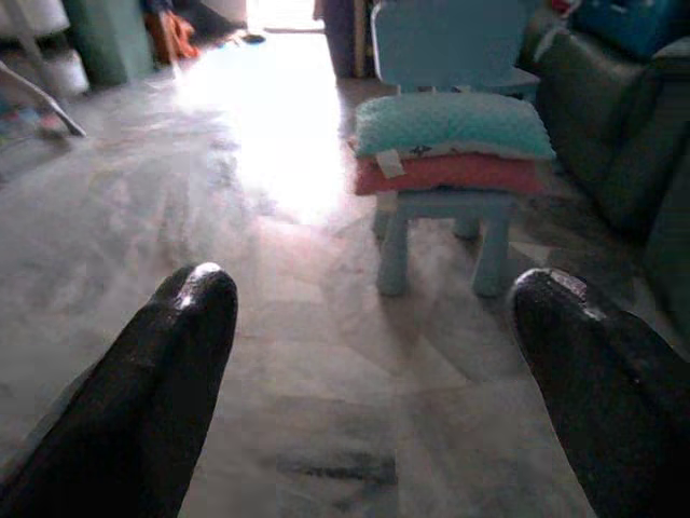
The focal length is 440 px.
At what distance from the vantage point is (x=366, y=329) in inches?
44.60

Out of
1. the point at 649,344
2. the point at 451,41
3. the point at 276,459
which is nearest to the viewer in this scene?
the point at 649,344

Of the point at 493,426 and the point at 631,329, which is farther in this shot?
the point at 493,426

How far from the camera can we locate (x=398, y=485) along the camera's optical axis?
85.9 cm

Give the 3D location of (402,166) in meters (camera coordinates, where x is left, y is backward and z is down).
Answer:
(-0.123, -0.997, -0.211)

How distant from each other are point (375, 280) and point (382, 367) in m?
0.303

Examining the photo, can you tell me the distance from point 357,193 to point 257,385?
50.3 cm

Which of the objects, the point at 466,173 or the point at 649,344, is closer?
the point at 649,344

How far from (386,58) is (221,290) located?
1144 mm

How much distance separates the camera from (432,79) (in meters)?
1.136

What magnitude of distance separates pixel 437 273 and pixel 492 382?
0.376 meters

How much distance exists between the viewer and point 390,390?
99.8 cm

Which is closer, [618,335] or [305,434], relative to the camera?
[618,335]

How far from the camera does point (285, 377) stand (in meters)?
1.029

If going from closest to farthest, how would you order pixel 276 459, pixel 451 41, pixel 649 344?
pixel 649 344 → pixel 276 459 → pixel 451 41

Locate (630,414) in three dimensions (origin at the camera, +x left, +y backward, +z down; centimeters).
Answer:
(-4.2, -6.5, 2.3)

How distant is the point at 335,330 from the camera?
3.713ft

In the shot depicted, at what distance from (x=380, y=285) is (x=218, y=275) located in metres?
1.123

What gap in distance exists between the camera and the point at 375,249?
1377 mm

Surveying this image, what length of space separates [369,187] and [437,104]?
0.252 metres

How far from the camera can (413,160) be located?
100.3 cm

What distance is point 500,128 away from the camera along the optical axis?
97.1cm

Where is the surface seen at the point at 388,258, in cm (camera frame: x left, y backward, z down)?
(-10.6, -115.6, -0.4)
